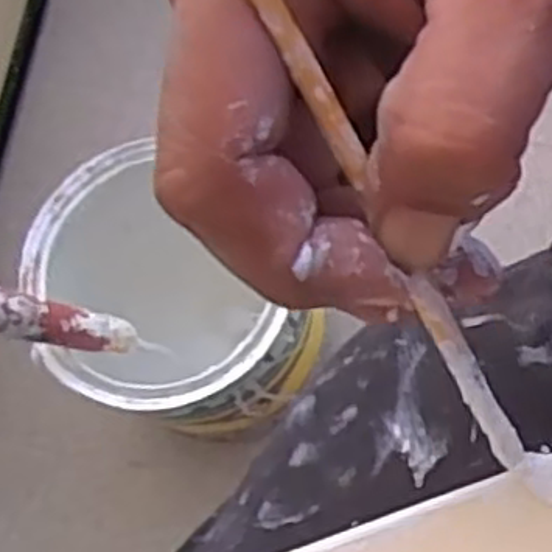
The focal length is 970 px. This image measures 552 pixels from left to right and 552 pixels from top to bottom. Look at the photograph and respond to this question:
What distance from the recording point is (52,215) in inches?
23.86

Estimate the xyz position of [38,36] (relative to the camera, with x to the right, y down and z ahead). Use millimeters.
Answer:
(-206, -211, 862)

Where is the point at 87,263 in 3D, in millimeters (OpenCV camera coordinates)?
(-124, -10, 674)

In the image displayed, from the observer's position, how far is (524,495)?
21.0 cm

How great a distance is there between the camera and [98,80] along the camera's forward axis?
0.884m

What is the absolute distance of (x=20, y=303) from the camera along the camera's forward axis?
528 millimetres

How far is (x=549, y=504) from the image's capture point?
0.208m

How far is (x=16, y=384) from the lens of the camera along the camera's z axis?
797 millimetres

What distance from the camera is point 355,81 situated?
0.204 m

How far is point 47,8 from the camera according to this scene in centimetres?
87.7

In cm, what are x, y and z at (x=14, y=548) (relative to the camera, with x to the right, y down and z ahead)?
(-18.4, 19.3, 75.1)

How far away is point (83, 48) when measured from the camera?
0.885m
